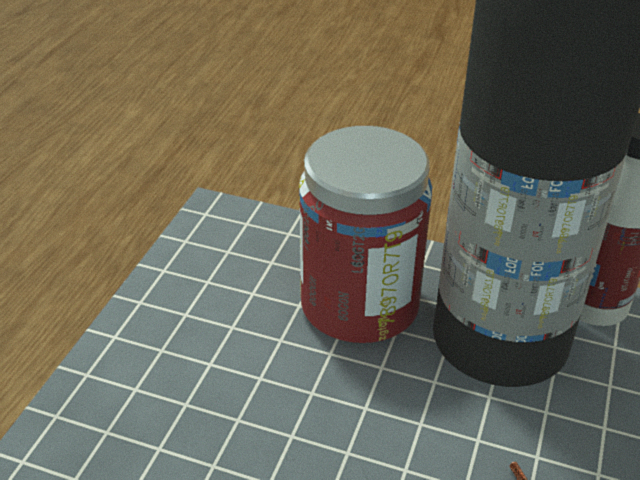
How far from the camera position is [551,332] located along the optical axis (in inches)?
19.60

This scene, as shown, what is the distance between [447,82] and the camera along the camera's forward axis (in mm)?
2115

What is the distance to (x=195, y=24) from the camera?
92.34 inches

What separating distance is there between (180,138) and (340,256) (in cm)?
147.4

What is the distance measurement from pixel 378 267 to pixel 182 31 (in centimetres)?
194.2

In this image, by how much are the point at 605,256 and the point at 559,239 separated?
95 millimetres

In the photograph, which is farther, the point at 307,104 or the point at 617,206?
the point at 307,104

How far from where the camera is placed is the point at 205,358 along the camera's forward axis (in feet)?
1.774

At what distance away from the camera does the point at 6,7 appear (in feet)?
7.934

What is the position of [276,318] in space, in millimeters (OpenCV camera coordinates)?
(-29, 52, 568)

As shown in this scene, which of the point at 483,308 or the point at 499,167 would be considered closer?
the point at 499,167

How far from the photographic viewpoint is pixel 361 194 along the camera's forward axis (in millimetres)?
474

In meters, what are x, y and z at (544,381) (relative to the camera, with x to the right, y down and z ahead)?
(0.138, 0.087, 0.528)

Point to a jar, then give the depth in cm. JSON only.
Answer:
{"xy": [363, 232], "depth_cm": 48.5}

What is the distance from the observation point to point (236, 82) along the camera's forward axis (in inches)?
83.02

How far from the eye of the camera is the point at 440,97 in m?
2.061

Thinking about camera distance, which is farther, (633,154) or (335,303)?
(335,303)

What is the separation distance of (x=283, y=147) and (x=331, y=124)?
0.142 metres
